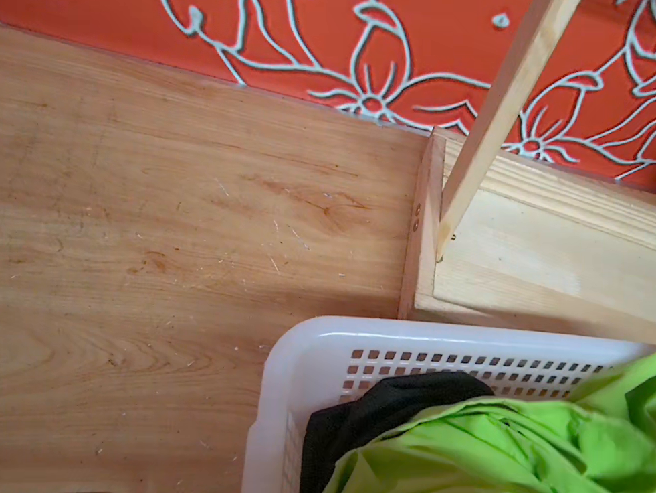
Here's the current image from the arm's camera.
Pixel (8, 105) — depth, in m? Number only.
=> 0.467
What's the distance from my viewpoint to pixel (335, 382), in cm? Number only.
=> 27.6
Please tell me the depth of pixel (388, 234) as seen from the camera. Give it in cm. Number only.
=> 45.6
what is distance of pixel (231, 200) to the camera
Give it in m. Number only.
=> 0.445
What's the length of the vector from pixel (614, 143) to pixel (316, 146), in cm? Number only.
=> 41.5
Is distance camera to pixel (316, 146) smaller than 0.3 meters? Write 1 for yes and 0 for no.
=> 0
